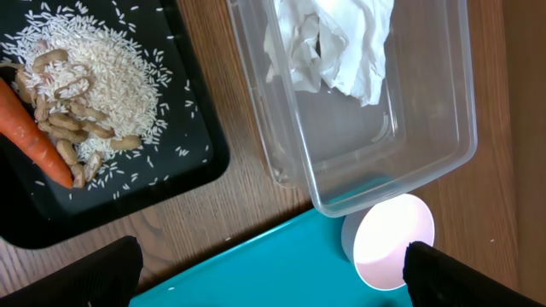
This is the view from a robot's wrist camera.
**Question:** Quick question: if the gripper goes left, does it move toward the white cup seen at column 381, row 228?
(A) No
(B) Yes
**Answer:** A

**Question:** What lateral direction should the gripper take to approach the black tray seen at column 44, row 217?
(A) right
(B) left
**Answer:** B

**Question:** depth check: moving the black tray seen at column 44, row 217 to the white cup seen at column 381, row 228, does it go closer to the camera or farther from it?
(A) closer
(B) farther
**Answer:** B

